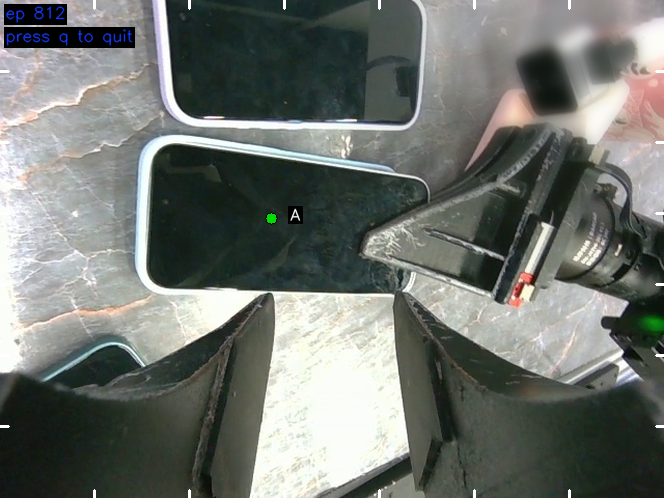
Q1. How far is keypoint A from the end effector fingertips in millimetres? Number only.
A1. 78

